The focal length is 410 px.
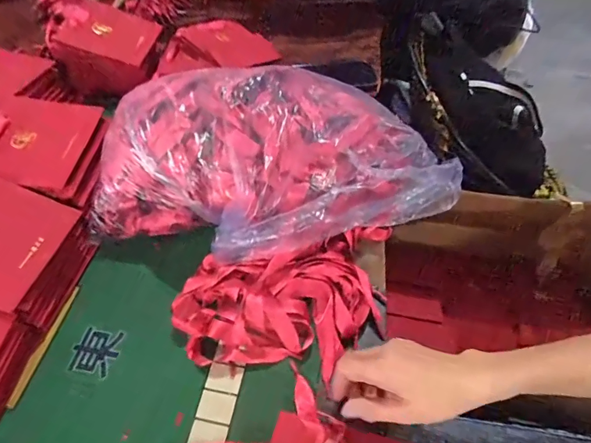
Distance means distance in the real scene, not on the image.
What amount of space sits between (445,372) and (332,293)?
0.519 ft

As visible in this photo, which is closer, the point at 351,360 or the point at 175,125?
the point at 351,360

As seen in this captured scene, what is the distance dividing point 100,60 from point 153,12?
281 millimetres

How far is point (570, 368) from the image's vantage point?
389 millimetres

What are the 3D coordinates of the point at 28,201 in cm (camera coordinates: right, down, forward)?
(-32.8, -2.5, 50.4)

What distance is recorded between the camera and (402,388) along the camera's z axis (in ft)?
1.22

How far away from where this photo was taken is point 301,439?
1.361 ft

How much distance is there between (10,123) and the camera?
555 mm

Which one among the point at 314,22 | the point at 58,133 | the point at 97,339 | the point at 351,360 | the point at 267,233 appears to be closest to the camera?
the point at 351,360

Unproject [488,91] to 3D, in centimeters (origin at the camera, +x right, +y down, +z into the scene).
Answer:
(38.2, -25.7, 81.0)

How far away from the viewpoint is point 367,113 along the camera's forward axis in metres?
0.49

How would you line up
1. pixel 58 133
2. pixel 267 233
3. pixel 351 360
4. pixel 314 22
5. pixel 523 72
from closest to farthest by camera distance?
pixel 351 360 → pixel 267 233 → pixel 58 133 → pixel 314 22 → pixel 523 72

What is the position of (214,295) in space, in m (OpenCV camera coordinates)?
(-0.101, 0.091, 0.510)

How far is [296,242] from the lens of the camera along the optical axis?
46.3cm

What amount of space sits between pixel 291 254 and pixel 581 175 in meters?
1.18

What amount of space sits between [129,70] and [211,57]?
147 millimetres

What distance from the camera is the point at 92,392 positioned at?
521mm

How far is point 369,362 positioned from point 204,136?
29.1 cm

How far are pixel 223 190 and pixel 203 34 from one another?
18.99 inches

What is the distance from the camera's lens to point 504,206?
723 millimetres

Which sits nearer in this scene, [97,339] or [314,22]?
[97,339]

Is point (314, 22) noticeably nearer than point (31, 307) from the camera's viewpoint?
No

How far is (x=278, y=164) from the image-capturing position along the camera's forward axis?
44.7cm
